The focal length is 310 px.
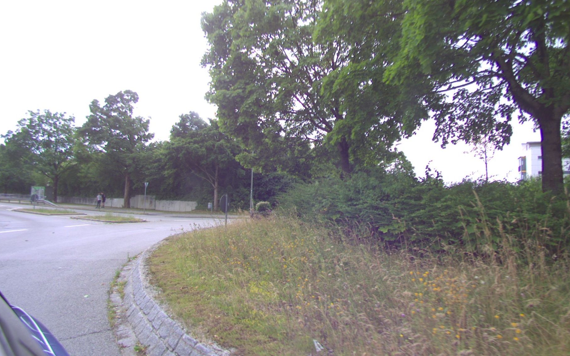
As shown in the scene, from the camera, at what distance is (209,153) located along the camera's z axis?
27.8 meters

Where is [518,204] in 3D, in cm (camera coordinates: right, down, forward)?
(331, 37, 440)

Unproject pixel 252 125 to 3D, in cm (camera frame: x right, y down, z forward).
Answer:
(-110, -170, 1040)

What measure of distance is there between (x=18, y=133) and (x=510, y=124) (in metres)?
54.4

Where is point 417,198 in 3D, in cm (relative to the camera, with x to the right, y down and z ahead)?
(214, 32, 501)

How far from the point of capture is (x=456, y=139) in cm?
825

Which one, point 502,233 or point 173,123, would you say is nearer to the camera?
point 502,233

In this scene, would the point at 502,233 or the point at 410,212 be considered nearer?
the point at 502,233

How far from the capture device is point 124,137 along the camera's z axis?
1340 inches

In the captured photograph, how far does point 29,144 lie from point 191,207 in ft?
91.3

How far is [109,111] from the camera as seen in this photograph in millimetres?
35168

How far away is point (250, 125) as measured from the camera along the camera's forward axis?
8968 millimetres

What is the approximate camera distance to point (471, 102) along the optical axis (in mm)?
8358

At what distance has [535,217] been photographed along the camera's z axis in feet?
13.6

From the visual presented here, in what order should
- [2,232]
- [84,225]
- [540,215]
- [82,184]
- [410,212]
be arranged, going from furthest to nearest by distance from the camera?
[82,184] → [84,225] → [2,232] → [410,212] → [540,215]

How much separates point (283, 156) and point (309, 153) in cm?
220

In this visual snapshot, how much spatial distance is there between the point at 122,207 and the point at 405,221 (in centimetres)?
3844

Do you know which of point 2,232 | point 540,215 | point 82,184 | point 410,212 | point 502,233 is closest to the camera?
point 540,215

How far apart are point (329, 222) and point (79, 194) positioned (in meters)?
52.1

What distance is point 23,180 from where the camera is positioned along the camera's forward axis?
57378 mm

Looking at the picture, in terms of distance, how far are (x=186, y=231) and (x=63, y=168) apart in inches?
2003

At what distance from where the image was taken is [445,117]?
8556 millimetres

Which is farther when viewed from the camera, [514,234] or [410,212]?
[410,212]
